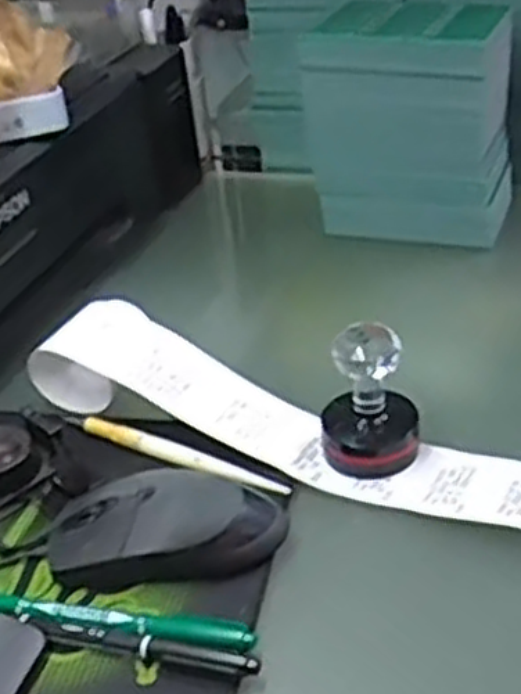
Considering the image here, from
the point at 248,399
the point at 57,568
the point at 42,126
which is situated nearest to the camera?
the point at 57,568

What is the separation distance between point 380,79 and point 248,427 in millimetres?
270

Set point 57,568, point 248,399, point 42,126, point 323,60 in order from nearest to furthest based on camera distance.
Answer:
1. point 57,568
2. point 248,399
3. point 42,126
4. point 323,60

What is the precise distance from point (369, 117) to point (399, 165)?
0.040 meters

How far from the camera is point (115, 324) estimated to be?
1.905 feet

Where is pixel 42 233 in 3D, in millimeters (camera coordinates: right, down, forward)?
(-138, -71, 640)

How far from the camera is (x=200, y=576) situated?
45.6 cm

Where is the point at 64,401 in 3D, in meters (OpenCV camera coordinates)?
(-0.118, 0.034, 0.596)

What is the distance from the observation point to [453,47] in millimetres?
633

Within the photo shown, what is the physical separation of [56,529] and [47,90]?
0.291 m

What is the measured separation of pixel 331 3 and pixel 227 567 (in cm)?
51.0

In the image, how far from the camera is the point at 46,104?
2.057 ft

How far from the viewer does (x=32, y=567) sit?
18.71 inches

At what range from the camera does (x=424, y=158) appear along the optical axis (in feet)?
2.267

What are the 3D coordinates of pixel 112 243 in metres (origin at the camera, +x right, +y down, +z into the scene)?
(-0.111, -0.077, 0.760)

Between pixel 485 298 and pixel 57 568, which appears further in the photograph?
pixel 485 298

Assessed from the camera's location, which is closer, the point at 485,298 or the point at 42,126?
the point at 42,126

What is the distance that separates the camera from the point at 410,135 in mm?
684

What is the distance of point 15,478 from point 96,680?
0.375 ft

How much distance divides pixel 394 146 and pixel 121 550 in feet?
1.241

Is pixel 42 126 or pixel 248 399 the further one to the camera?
pixel 42 126

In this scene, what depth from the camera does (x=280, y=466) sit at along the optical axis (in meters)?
0.524

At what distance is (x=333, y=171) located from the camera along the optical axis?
0.734m
